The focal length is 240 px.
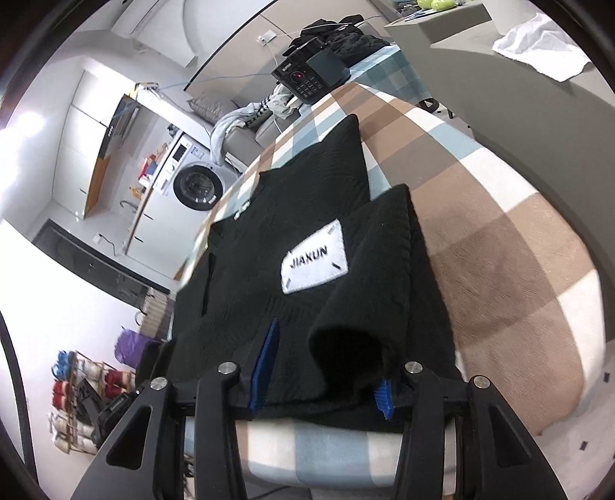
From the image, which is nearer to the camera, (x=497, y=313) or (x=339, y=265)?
(x=497, y=313)

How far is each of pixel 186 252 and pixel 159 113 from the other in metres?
1.62

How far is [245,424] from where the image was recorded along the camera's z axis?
18.6 cm

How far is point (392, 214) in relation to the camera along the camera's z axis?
0.480 ft

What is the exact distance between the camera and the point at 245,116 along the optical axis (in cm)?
142.8

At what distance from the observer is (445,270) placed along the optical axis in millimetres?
125

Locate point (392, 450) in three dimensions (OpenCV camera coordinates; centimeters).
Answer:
(4.3, 10.4, 9.8)

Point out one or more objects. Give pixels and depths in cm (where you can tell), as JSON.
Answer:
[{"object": "sleeve cuff", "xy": [350, 354]}, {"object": "sweater", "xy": [308, 215], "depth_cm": 23.3}, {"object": "grey counter", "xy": [538, 77]}]

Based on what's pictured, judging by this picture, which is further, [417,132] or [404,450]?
[417,132]

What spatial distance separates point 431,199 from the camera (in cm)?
15.3

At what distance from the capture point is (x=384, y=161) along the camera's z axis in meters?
0.21

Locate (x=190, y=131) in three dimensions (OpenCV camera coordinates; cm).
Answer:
(-102.3, -108.7, 149.4)

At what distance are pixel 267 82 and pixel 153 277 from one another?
264.2cm

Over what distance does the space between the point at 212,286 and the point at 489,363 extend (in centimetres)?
37.6

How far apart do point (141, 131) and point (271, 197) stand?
8.764 feet

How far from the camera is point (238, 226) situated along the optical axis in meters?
0.38

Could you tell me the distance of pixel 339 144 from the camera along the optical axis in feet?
0.82

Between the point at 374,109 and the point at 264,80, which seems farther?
the point at 264,80
